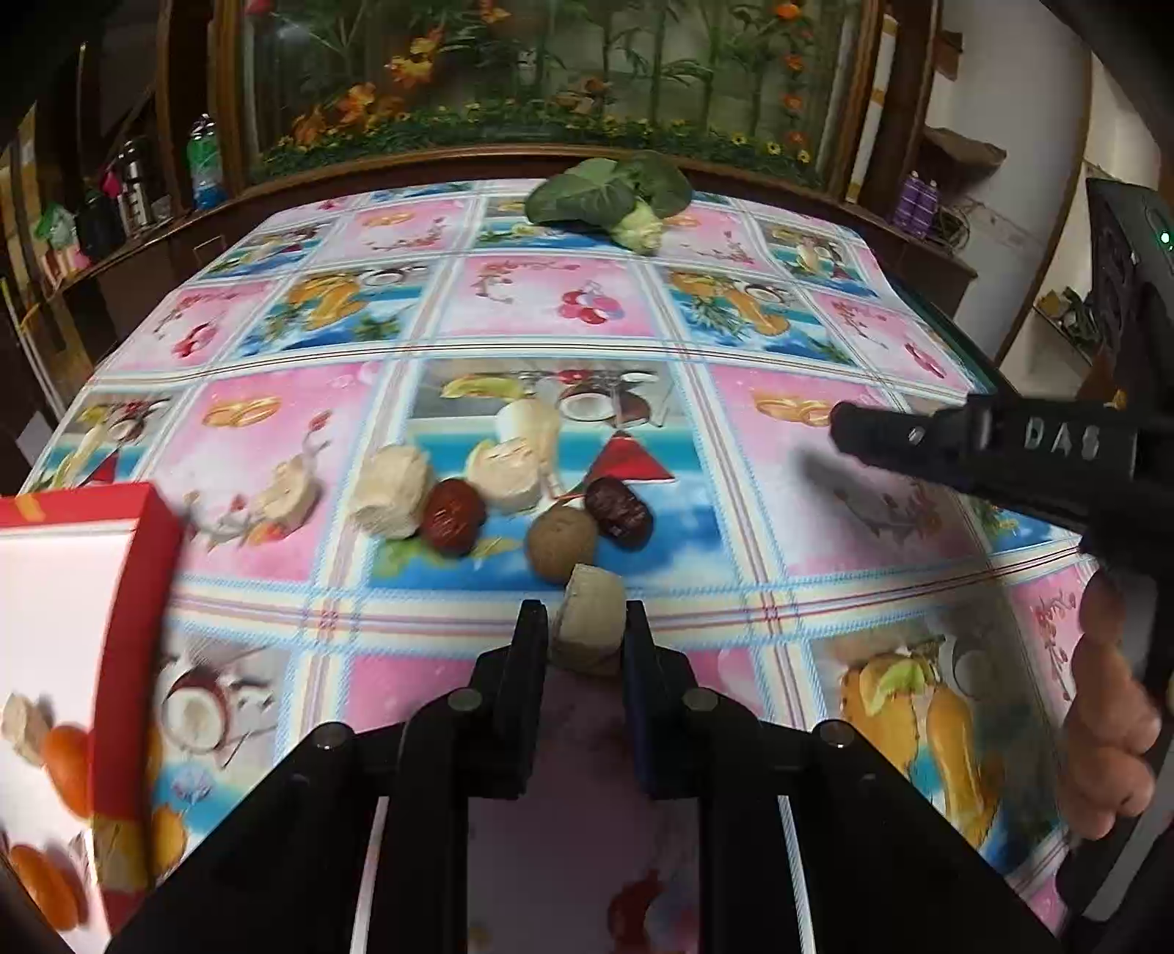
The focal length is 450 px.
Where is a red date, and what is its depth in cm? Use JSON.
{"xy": [453, 516], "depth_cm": 13.6}
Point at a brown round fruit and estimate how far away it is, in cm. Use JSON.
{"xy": [563, 545], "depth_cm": 13.0}
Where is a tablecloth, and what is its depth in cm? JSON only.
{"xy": [734, 470], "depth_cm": 17.7}
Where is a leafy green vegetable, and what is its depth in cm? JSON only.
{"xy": [613, 197], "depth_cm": 30.3}
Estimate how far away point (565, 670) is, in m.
0.121
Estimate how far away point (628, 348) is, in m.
0.227
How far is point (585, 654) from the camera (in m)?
0.111
